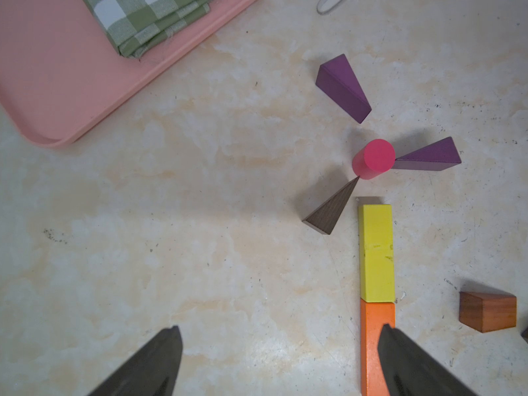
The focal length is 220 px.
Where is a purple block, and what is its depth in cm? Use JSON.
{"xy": [337, 81], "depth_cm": 21.2}
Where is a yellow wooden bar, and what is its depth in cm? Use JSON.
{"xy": [375, 224], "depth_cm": 21.6}
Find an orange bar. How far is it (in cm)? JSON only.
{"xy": [377, 312], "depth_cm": 21.2}
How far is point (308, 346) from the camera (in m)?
0.222
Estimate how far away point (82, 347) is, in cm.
21.8
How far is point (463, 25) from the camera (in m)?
0.246
